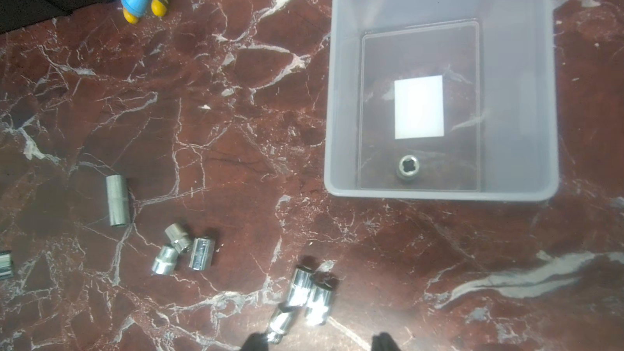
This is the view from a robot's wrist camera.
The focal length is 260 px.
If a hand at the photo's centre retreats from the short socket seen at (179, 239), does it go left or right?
right
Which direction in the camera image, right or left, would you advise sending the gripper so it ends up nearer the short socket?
left
